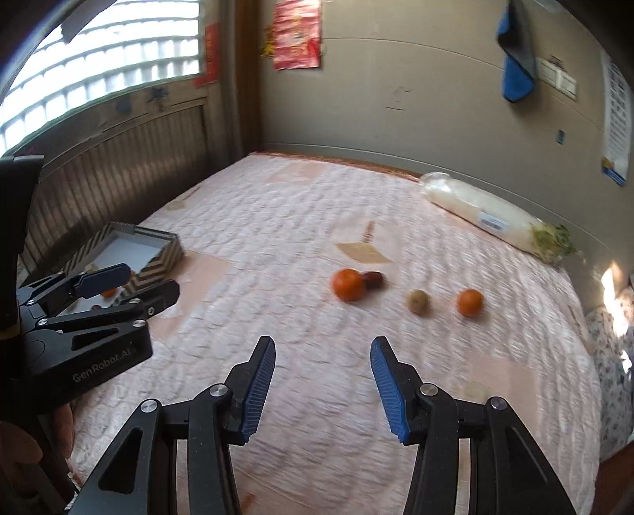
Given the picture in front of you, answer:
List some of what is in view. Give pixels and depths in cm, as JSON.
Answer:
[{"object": "bed", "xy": [277, 222], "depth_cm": 36.9}]

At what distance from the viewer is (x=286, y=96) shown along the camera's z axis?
0.65m

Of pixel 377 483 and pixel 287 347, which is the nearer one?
pixel 377 483

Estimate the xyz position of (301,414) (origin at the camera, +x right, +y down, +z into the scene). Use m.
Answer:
(-0.013, 0.108, 0.176)

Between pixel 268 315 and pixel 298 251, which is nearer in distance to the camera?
pixel 268 315

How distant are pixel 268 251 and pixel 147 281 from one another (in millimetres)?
166

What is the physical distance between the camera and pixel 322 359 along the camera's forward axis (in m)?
0.21

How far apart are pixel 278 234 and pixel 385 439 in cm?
28.9

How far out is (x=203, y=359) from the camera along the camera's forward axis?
8.12 inches

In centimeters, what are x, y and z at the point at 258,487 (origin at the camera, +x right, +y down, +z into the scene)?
(-4.5, 15.4, 13.1)

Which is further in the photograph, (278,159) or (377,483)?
(278,159)

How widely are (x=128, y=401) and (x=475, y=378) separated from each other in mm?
343

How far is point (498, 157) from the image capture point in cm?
53.1

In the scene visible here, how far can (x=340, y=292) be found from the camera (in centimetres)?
24.9

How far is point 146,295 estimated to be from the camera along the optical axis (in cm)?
12.6

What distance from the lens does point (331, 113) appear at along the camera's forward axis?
2.139 ft

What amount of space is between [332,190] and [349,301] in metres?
0.27

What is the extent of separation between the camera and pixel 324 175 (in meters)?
0.51
